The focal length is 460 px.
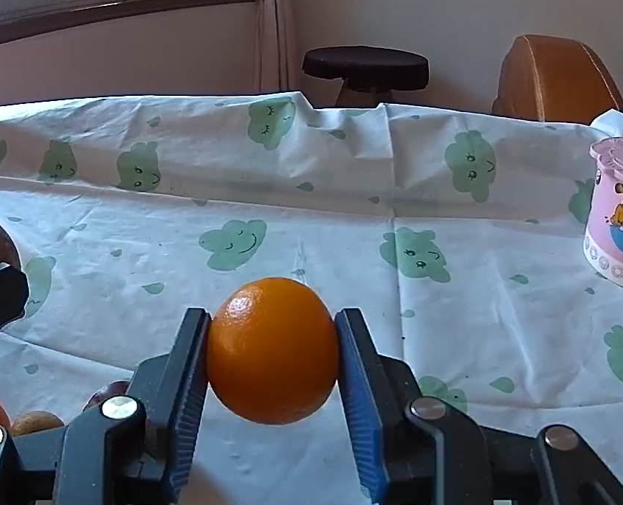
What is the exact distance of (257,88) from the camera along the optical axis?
2280mm

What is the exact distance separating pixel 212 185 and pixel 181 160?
0.037 meters

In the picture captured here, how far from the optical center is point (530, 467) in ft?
0.220

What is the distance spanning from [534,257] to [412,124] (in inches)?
6.09

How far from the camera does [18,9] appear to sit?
104.5 cm

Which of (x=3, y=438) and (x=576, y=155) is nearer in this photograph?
(x=3, y=438)

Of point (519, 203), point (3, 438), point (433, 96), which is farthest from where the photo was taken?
point (433, 96)

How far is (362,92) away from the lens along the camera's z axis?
1960mm

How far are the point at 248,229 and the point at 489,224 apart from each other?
0.185m

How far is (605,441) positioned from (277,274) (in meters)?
0.213

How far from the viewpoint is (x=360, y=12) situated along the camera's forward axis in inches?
86.16

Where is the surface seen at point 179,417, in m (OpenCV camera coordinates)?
(-0.024, 0.031, 0.078)

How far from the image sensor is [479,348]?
0.226 metres

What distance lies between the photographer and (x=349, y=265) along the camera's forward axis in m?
0.289

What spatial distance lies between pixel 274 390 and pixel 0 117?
0.480m

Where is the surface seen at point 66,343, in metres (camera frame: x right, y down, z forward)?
(-0.130, 0.052, 0.216)

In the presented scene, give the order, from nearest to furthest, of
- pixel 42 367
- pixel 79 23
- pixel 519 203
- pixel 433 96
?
pixel 42 367 → pixel 519 203 → pixel 79 23 → pixel 433 96

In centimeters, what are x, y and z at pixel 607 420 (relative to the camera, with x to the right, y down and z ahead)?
(14.8, 8.7, 18.0)

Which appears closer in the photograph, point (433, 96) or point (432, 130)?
point (432, 130)

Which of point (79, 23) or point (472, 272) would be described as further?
point (79, 23)

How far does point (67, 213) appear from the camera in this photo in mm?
329

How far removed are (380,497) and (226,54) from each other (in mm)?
2238

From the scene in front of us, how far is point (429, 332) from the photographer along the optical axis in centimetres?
23.6
